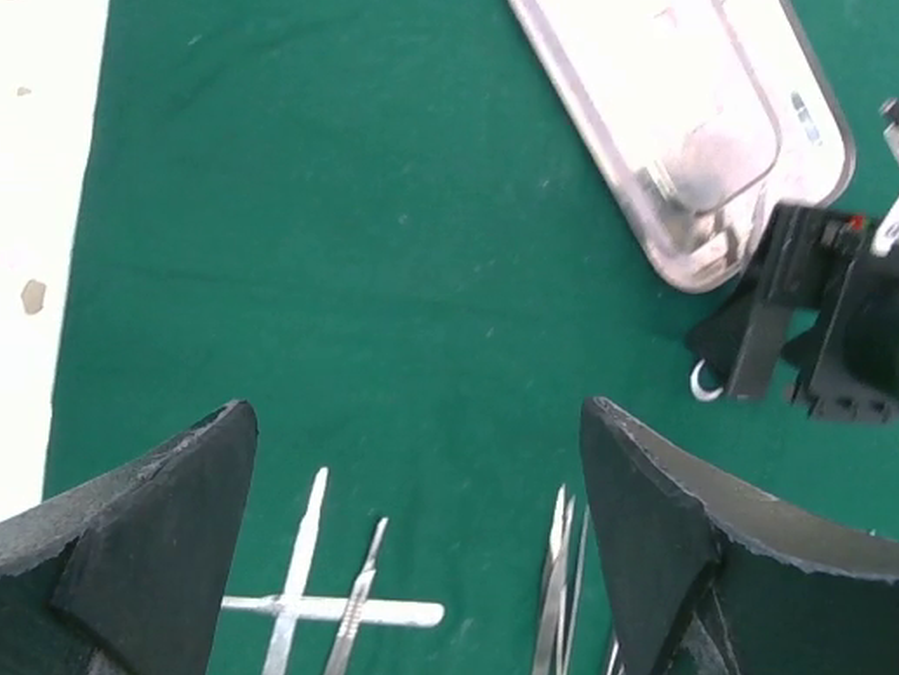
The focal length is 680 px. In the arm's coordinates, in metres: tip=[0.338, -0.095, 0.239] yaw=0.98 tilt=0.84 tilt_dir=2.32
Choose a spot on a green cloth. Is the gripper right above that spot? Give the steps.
Green cloth: at (350, 227)
Going straight down, the gripper lands at: (333, 333)
Gap right in the image ≈ 0.009 m
Gap up in the image ≈ 0.058 m
Image right, in the arm's axes = (cos(yaw), sin(yaw)) = (cos(0.98), sin(0.98)) = (0.557, 0.830)
Image up, in the arm's axes = (-sin(yaw), cos(yaw)) = (-0.830, 0.557)
Move = gap right * image right + gap up * image up = 0.009 * (0.557, 0.830) + 0.058 * (-0.830, 0.557) = (-0.043, 0.040) m
Target = tip + move = (0.338, -0.095) + (-0.043, 0.040) = (0.295, -0.055) m
Distance to move = sqrt((-0.043)^2 + 0.040^2) = 0.059 m
Lined up (within 0.02 m)? 0.059 >= 0.02, so no
